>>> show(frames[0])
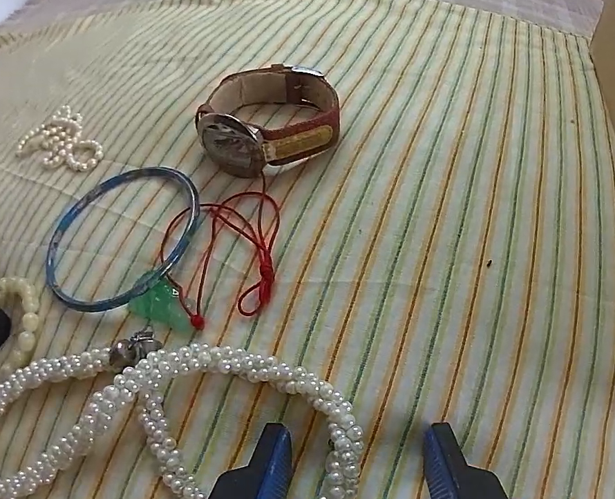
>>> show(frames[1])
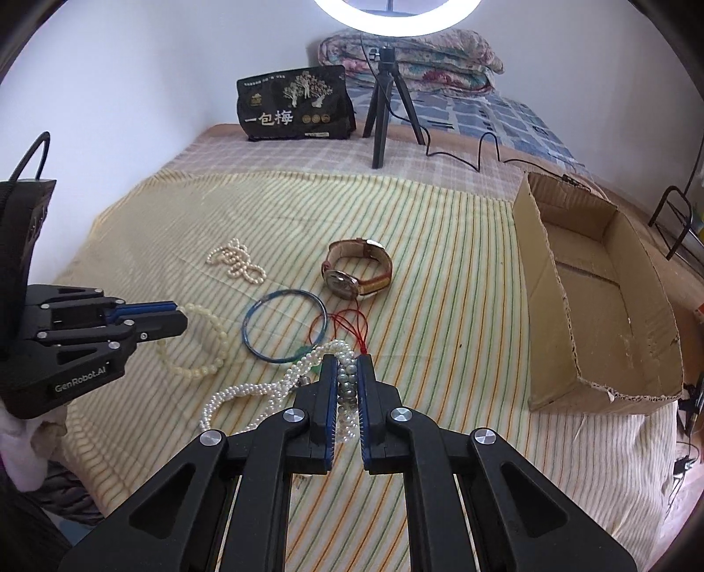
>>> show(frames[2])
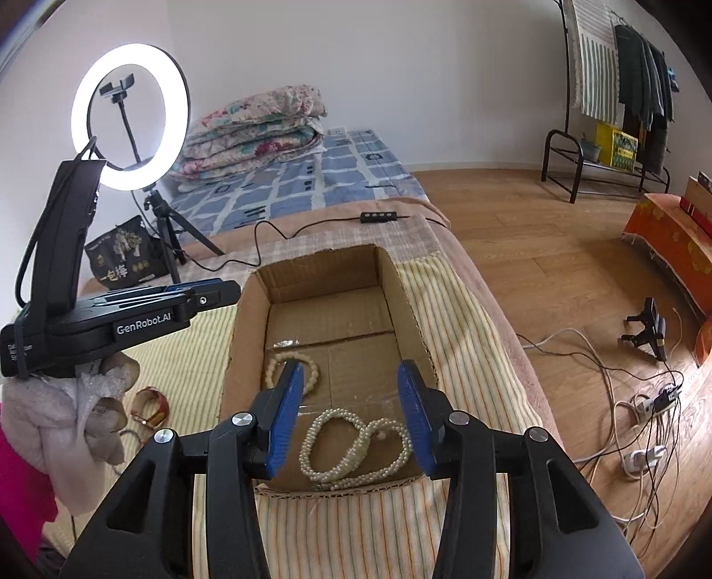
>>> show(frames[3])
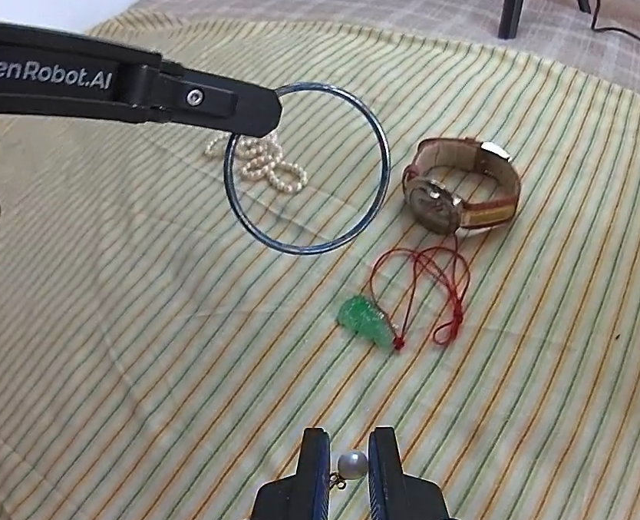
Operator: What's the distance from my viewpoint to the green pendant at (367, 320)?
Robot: 20 cm
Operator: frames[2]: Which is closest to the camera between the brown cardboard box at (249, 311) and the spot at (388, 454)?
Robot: The spot at (388, 454)
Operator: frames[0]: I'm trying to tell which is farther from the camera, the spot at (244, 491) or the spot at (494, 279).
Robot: The spot at (494, 279)
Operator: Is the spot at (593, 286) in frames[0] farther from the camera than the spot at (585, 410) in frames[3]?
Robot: No
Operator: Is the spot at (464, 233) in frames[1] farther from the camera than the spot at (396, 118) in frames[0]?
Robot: Yes
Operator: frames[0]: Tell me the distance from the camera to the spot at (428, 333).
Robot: 12 cm
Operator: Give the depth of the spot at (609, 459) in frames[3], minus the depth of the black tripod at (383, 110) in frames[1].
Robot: -19 cm
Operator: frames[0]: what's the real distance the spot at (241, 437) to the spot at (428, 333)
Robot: 6 cm
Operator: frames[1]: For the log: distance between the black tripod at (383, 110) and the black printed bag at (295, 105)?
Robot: 19 cm
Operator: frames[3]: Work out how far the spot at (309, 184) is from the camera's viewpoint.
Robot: 26 cm
